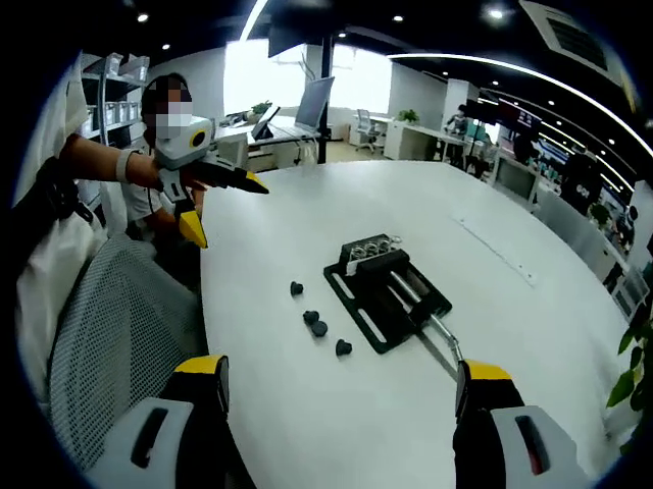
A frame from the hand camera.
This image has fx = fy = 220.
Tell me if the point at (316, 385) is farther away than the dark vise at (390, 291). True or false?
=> False.
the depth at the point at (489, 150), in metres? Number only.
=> 2.574
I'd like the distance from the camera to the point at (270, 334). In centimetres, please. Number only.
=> 24.2
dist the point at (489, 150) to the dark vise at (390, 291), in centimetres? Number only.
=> 381.0
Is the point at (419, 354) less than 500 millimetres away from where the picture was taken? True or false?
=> True.
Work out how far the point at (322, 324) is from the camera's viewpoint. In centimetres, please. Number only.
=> 24.6
